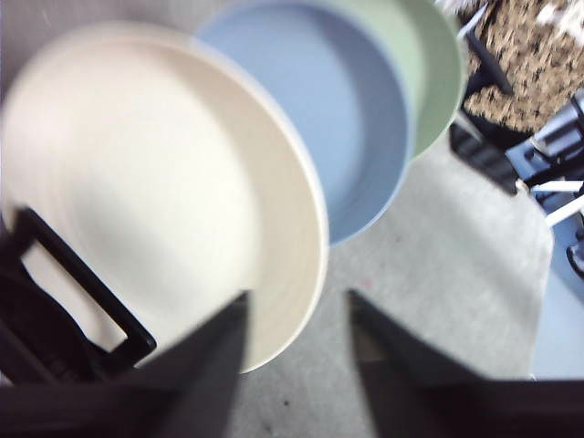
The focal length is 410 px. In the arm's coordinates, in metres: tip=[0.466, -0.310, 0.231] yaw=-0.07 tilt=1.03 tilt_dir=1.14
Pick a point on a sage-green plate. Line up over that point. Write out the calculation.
Sage-green plate: pixel (418, 36)
Spot straight below the gripper: (147, 403)
Gap right in the picture: about 0.163 m
Gap up in the picture: about 0.324 m
Picture right, in the arm's axes = (cos(yaw), sin(yaw)) = (cos(-0.07), sin(-0.07)) = (0.998, -0.070)
Picture up, in the arm's axes = (-sin(yaw), cos(yaw)) = (0.070, 0.998)
Move = gap right * picture right + gap up * picture up = 0.163 * (0.998, -0.070) + 0.324 * (0.070, 0.998) = (0.185, 0.312) m
Target = tip + move = (0.466, -0.310) + (0.185, 0.312) = (0.651, 0.002) m
Distance to move = sqrt(0.185^2 + 0.312^2) = 0.363 m
Lined up to begin with (within 0.02 m)? 0.363 >= 0.02, so no
